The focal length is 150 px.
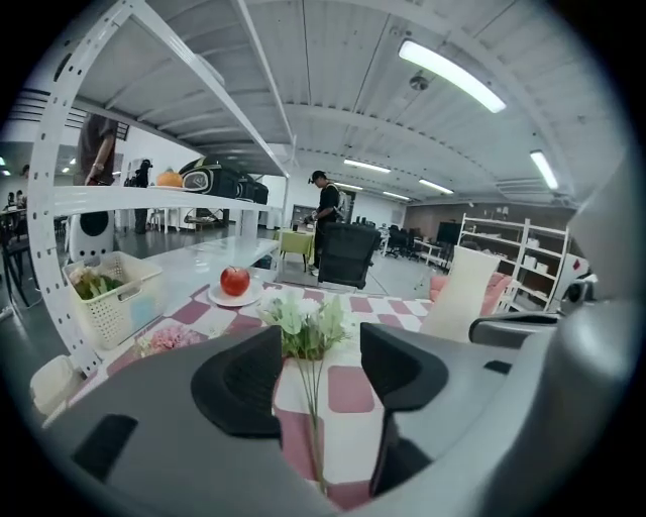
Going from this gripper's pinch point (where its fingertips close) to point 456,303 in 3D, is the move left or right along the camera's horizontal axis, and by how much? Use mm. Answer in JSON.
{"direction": "right", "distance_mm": 204}

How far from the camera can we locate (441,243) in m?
4.489

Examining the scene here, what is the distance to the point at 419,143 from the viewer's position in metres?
2.225

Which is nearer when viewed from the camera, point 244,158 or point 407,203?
point 244,158

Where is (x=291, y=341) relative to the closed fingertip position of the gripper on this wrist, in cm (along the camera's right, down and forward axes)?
(-5.6, 9.4, 11.7)

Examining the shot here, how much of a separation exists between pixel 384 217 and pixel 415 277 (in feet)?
9.565

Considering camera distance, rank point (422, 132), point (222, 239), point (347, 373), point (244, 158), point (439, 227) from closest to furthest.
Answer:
1. point (347, 373)
2. point (244, 158)
3. point (222, 239)
4. point (422, 132)
5. point (439, 227)

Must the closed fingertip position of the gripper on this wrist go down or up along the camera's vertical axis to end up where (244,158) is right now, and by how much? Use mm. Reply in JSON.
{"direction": "up", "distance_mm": 886}

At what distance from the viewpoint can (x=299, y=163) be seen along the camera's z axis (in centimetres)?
473.1

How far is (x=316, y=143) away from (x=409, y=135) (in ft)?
7.441

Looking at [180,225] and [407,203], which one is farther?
[407,203]

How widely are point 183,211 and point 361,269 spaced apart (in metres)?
4.082

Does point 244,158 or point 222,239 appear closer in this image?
point 244,158

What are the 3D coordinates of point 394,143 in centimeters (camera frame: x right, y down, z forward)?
(161.2, -237.3, 271.1)

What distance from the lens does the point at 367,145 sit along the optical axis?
10.017 feet

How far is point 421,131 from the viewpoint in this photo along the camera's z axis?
6.607ft

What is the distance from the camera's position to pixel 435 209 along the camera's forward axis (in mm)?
4790

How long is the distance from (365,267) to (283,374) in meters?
1.327

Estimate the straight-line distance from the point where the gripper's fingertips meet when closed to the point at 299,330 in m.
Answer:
0.145

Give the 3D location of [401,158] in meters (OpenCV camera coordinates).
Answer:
(2.078, -2.429, 3.267)

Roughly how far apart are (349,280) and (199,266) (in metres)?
1.225

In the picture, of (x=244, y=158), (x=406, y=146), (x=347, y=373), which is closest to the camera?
(x=347, y=373)

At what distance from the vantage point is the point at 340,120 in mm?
2110

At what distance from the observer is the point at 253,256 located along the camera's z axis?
1100 mm

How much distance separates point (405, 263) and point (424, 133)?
381.8cm

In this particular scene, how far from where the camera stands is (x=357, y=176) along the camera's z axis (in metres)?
5.245

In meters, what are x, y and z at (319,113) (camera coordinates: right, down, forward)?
(-0.012, -2.359, 2.046)
